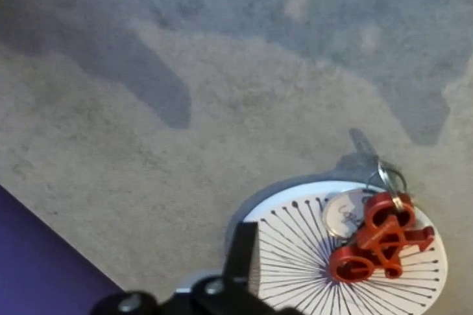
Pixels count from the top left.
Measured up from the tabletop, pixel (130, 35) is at 0.0 cm.
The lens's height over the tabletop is 16.6 cm.
